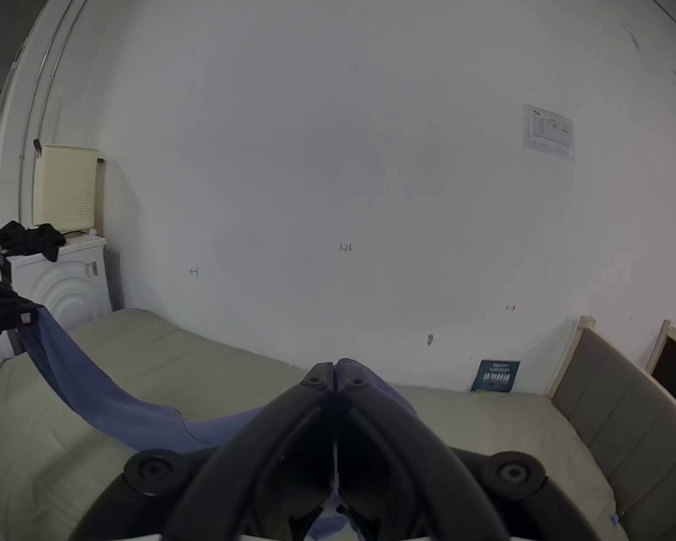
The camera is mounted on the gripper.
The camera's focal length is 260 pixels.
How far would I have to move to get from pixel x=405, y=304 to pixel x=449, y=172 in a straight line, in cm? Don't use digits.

forty-six centimetres

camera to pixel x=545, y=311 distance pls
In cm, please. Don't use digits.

seventy-five centimetres

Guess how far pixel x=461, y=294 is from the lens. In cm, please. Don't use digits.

eighty-one centimetres

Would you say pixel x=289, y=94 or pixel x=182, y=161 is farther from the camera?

pixel x=182, y=161

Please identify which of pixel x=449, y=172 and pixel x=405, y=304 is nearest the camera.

pixel x=449, y=172

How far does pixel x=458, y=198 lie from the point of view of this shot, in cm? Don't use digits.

seventy-four centimetres

